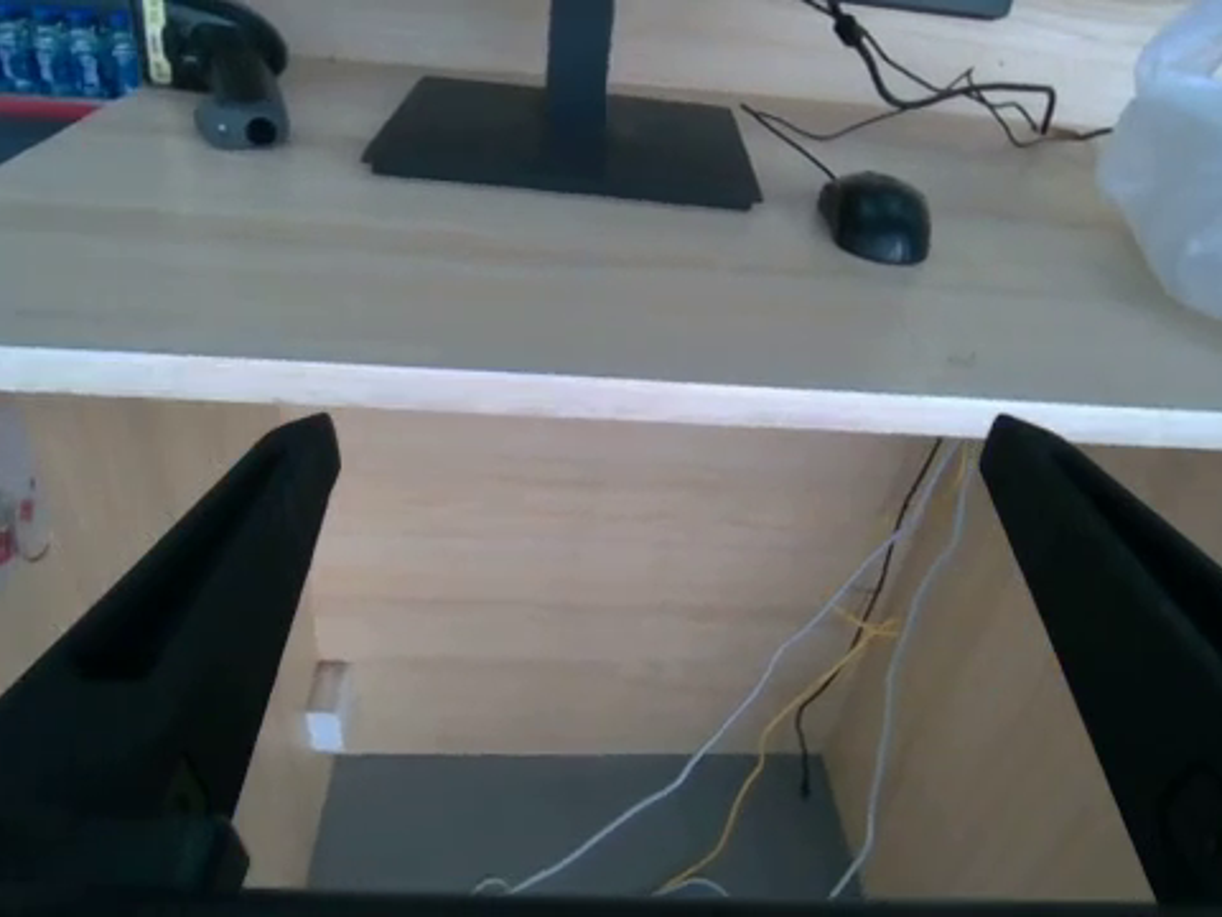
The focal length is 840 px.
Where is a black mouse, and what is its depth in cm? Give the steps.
Location: (874, 207)
Edges: (823, 217), (930, 217)
Apparent size = 930 − 823 = 107 px
Physical size ≈ 5.5 cm
Depth = focal length × physical size / apparent size = 840 × 5.5 / 107 = 43.2 cm
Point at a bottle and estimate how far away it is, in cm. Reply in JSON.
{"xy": [14, 42], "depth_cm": 123.0}
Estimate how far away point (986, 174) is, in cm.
57.4
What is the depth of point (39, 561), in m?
0.434
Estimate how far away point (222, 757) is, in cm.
9.1
